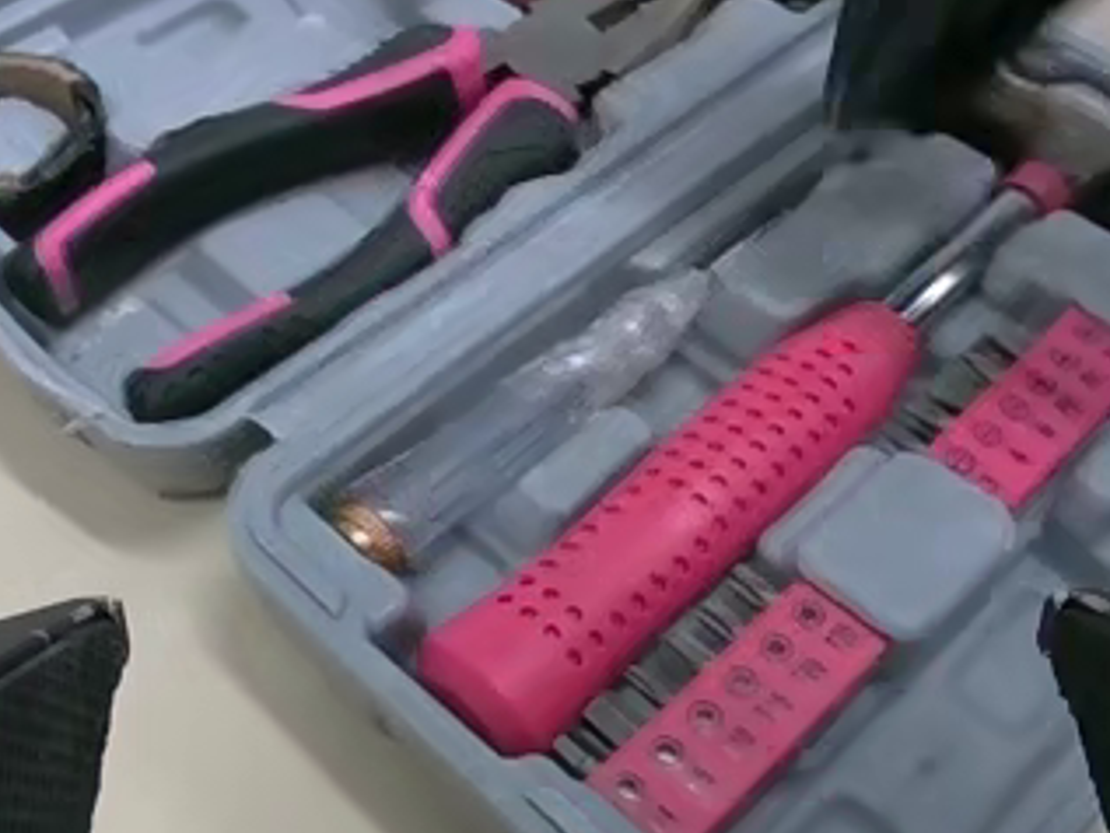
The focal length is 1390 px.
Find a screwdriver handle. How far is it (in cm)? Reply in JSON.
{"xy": [537, 645], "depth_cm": 18.7}
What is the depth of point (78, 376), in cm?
23.4
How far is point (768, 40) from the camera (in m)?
0.274
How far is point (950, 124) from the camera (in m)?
0.262
